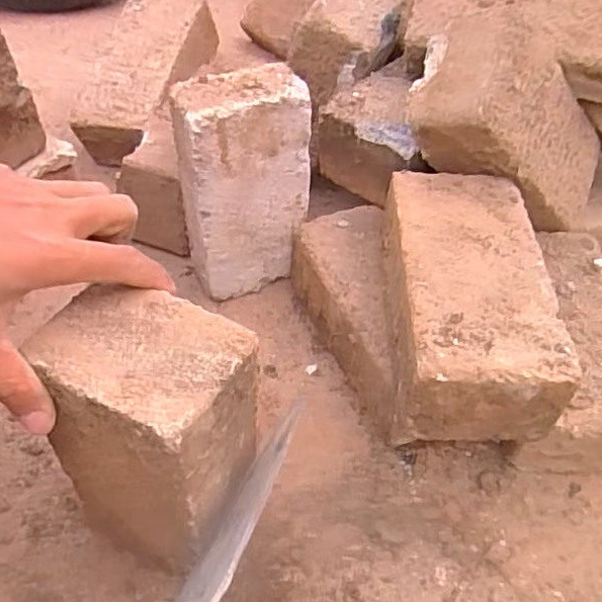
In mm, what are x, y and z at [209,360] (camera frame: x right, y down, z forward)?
(-46, 30, 316)

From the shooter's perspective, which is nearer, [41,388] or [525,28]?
[41,388]

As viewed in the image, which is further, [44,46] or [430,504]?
[44,46]

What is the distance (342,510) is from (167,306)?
23.9 cm

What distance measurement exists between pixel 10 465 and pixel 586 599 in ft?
1.484

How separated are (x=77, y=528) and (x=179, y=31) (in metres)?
0.557

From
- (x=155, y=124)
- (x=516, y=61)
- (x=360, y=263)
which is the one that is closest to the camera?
(x=516, y=61)

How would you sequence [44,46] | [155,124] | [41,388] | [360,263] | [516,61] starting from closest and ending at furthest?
[41,388] → [516,61] → [360,263] → [155,124] → [44,46]

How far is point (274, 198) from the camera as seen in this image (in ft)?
1.850

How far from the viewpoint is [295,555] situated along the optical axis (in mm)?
460

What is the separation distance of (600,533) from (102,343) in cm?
40.2

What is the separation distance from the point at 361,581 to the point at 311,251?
0.909 feet

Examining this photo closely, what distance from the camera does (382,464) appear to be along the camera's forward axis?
1.682 feet

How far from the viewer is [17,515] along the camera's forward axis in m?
0.477

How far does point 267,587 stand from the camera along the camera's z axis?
0.444 metres

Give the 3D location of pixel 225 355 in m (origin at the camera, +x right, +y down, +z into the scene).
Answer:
(-0.039, 0.028, 0.319)

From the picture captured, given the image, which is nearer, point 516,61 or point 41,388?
point 41,388

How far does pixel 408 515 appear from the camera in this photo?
1.578 feet

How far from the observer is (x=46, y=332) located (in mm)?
326

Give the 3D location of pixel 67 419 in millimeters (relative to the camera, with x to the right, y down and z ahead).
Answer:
(-124, 63, 333)

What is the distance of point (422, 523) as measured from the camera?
18.80 inches

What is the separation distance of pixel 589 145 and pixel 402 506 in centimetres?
37.3

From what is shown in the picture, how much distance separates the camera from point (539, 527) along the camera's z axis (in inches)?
18.98
